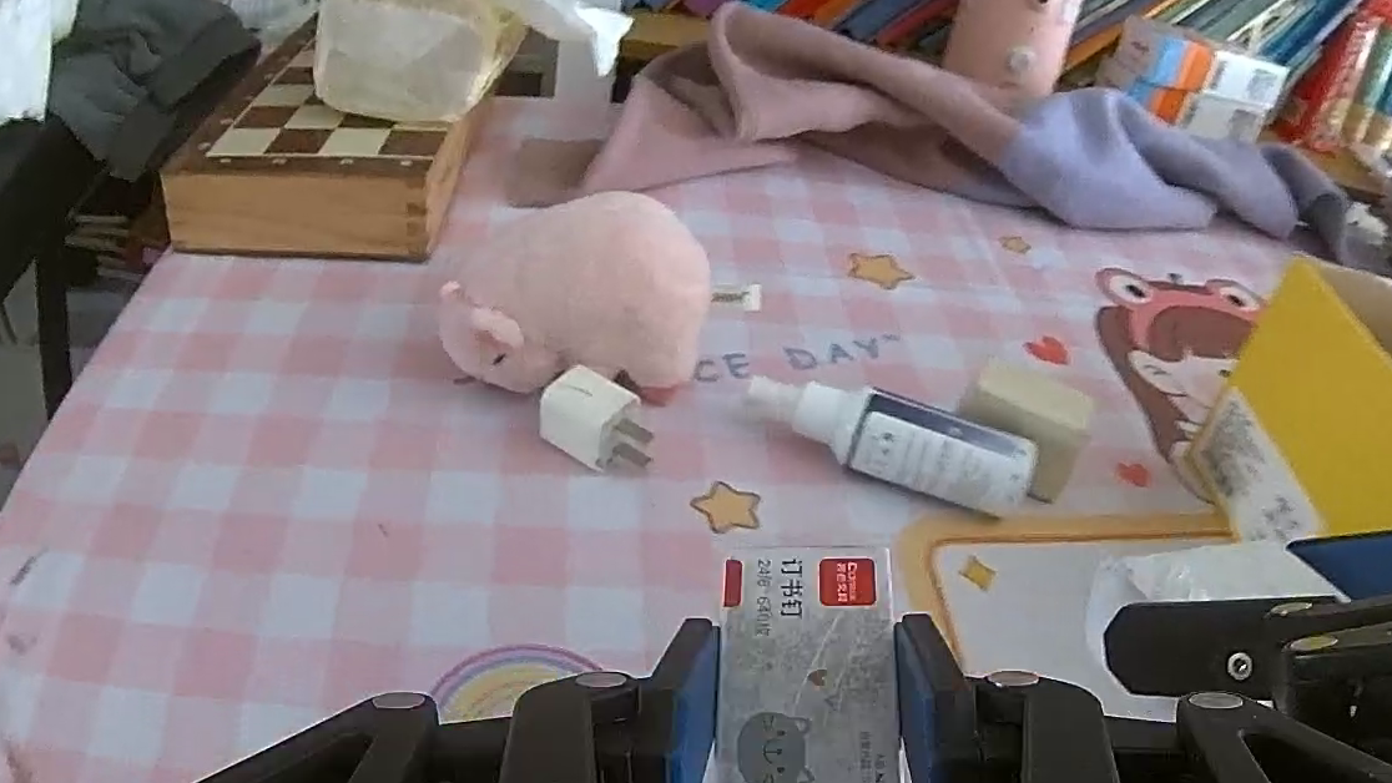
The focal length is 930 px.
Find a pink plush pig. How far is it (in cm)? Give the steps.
Location: (600, 282)
Opposite edges: (445, 283), (710, 302)
Size in the image = sqrt((710 - 445)**2 + (302 - 283)**2) = 266 px
Physical size ~ 10.3 cm
Depth = focal length * physical size / size in the image = 930 * 10.3 / 266 = 36.0 cm
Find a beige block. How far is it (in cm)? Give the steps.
Location: (1015, 400)
Opposite edges: (968, 389), (1078, 456)
Size in the image = sqrt((1078 - 968)**2 + (456 - 389)**2) = 129 px
Physical size ~ 5.3 cm
Depth = focal length * physical size / size in the image = 930 * 5.3 / 129 = 38.2 cm
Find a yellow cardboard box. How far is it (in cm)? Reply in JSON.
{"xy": [1356, 394], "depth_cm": 31.9}
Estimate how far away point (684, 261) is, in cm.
35.6
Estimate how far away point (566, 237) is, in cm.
33.7
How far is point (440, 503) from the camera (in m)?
0.32
